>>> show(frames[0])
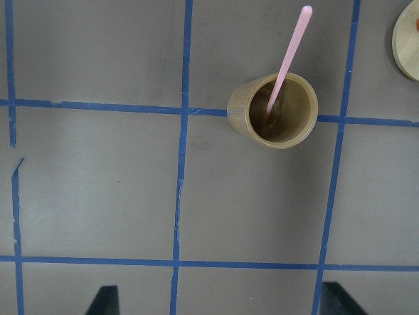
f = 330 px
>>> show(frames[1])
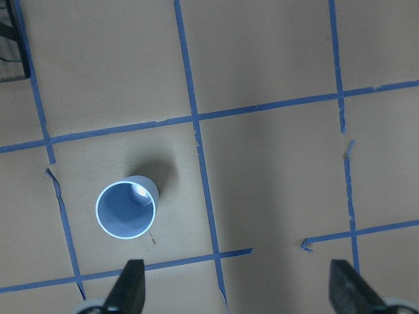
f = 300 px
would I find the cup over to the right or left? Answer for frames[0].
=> Right.
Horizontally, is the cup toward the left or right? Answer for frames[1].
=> Left.
